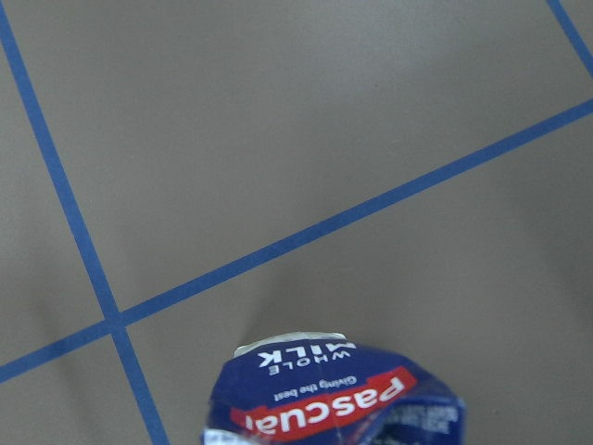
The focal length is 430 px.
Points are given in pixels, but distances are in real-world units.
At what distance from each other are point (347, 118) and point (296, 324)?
0.15m

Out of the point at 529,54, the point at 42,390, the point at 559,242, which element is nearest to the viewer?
the point at 42,390

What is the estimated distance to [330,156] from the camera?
315mm

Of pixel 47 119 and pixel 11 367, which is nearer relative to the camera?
pixel 11 367

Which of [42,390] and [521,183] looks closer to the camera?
[42,390]

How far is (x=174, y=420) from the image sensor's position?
0.921 ft

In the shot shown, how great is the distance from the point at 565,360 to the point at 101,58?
39.8 centimetres

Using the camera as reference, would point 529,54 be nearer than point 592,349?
No

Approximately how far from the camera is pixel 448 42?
0.34m

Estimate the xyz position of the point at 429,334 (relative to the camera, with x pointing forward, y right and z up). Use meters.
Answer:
(0.296, 0.091, -0.075)

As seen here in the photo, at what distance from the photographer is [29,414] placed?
27.8 cm

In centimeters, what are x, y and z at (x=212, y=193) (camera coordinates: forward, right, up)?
(30.7, -6.0, 2.3)

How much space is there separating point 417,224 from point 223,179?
142 millimetres

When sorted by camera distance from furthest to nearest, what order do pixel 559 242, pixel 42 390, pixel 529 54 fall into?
1. pixel 529 54
2. pixel 559 242
3. pixel 42 390

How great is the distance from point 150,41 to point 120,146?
0.09 meters

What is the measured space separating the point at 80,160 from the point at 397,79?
0.790 ft

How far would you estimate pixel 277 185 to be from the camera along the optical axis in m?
0.31

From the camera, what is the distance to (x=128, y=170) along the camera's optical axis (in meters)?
0.31

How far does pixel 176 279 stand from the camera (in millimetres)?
296

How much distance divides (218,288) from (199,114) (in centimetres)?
12.8

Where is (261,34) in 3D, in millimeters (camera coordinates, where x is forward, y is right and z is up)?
(330, -27, 146)

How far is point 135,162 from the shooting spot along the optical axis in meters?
0.31

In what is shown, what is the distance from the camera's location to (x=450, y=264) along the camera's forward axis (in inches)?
11.99
